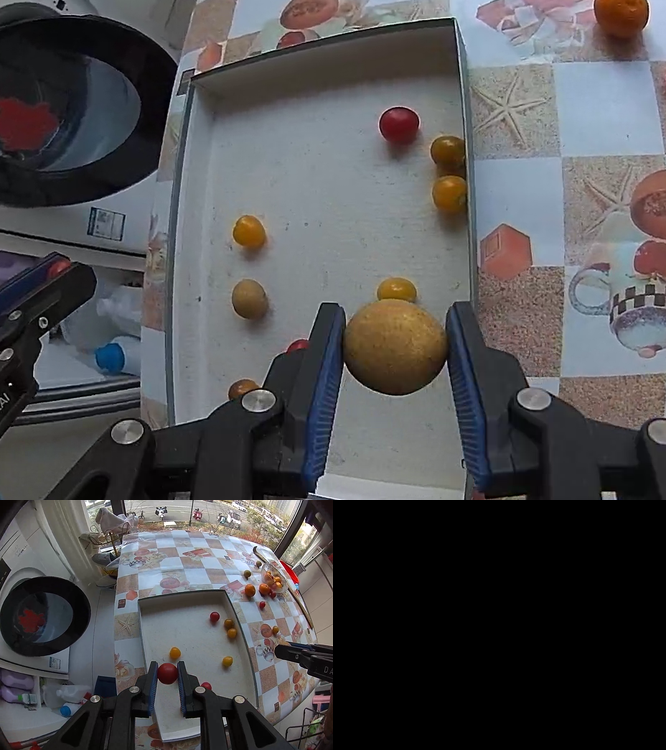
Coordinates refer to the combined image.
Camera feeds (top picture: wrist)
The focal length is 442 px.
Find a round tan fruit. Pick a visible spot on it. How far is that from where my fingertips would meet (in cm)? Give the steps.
Where the fingertips would meet: pixel (397, 327), depth ≈ 12.9 cm
Round tan fruit: pixel (394, 347), depth ≈ 10.5 cm
Forward = object depth − fingertip depth = 10.5 − 12.9 = -2.4 cm
Right of the fingertips ≈ -0.1 cm
Down from the fingertips ≈ -0.2 cm
Distance = √(forward² + right² + down²) = √((-2.4)² + (-0.1)² + (-0.2)²) = 2.4 cm
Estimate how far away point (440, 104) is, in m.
0.281
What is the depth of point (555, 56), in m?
0.264
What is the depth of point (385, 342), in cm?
10.6
